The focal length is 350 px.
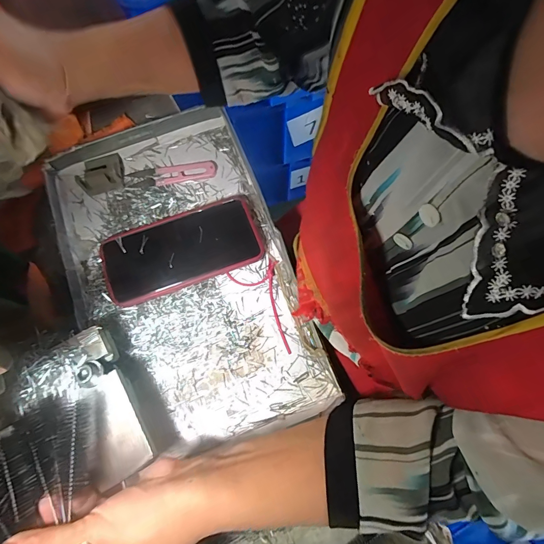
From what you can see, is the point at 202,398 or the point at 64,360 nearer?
the point at 64,360

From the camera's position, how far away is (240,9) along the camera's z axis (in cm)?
29.3

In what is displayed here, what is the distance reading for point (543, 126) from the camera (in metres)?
0.131

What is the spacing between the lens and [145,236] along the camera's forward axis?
1.212 ft

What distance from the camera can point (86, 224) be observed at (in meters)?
0.396

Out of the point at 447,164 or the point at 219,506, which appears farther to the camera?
the point at 219,506

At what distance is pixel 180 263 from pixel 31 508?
0.220 meters

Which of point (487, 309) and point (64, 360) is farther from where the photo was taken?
point (64, 360)

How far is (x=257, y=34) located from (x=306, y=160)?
2.115ft

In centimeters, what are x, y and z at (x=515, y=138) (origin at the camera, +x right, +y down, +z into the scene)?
(9.5, -5.2, 13.8)

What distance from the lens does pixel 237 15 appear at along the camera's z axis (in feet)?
0.962

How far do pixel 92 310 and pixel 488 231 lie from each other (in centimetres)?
34.3

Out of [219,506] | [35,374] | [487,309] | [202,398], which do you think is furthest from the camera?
[202,398]

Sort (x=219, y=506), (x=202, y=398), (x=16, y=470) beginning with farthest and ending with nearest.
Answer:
(x=202, y=398), (x=16, y=470), (x=219, y=506)

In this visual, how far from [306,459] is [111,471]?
0.148m

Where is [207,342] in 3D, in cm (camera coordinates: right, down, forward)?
(-6.5, 7.1, 35.7)

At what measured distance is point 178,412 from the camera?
13.28 inches

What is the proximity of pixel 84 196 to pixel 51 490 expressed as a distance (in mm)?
296

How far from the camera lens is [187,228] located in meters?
0.372

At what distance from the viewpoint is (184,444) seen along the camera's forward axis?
0.330m

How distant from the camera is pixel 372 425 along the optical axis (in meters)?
0.248

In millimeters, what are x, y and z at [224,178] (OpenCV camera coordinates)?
(-55, -110, 412)

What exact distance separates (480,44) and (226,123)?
13.02 inches
